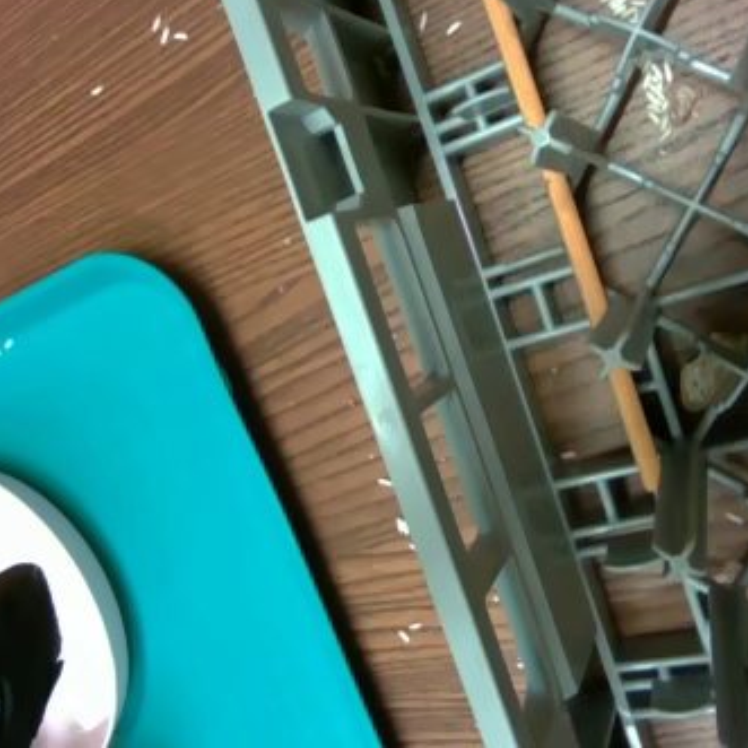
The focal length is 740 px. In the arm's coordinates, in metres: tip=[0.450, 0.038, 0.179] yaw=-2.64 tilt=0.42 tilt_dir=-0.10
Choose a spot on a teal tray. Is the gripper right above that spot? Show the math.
Teal tray: at (64, 394)
Spot straight below the gripper: (582, 342)
Gap right in the image ≈ -0.249 m
Gap up in the image ≈ -0.046 m
Image right, in the arm's axes = (cos(yaw), sin(yaw)) = (cos(-2.64), sin(-2.64)) = (-0.877, -0.481)
Image up, in the arm's axes = (-sin(yaw), cos(yaw)) = (0.481, -0.877)
Move = gap right * image right + gap up * image up = -0.249 * (-0.877, -0.481) + (-0.046) * (0.481, -0.877) = (0.196, 0.160) m
New position = tip + move = (0.450, 0.038) + (0.196, 0.160) = (0.646, 0.198) m
Distance to move = sqrt(0.196^2 + 0.160^2) = 0.253 m
Lined up (within 0.02 m)? 0.253 >= 0.02, so no
